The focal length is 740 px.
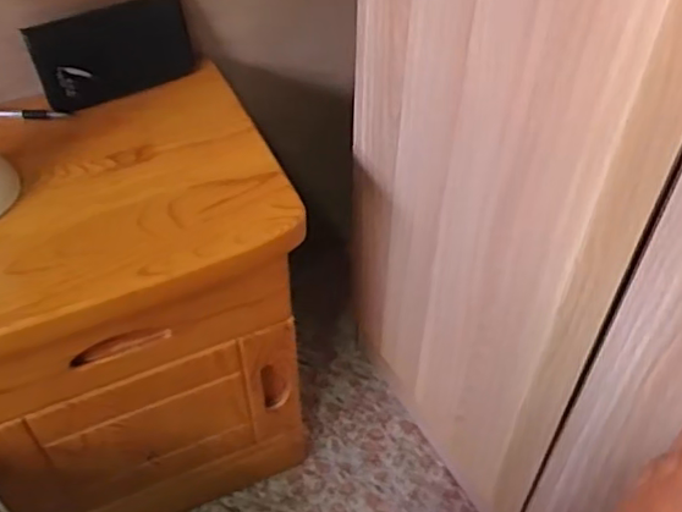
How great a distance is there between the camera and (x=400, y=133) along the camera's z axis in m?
0.771

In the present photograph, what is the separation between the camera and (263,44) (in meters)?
1.028

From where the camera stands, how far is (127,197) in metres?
0.720

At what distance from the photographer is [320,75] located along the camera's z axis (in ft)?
3.552

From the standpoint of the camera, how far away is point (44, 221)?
0.702 m

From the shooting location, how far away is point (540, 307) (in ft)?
2.187

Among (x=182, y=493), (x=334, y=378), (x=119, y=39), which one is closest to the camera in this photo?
(x=119, y=39)

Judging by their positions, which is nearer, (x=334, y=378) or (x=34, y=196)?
(x=34, y=196)

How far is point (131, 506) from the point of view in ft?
3.084

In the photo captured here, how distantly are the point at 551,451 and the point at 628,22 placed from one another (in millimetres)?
449

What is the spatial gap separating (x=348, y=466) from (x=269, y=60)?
0.586 m

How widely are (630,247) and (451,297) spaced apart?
0.930ft

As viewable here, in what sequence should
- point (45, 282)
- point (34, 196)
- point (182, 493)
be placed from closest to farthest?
point (45, 282)
point (34, 196)
point (182, 493)

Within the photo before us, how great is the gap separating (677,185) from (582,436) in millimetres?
296

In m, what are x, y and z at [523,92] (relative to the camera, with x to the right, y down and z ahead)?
(0.142, -0.128, 0.577)

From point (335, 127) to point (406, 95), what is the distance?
15.96 inches

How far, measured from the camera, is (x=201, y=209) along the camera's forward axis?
2.336ft

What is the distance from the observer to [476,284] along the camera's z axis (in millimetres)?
754

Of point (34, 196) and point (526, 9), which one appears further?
point (34, 196)

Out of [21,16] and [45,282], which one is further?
[21,16]

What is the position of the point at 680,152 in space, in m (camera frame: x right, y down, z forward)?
(0.215, -0.066, 0.477)

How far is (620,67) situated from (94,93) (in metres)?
0.568

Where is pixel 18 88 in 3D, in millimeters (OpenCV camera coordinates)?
(-347, -180, 772)
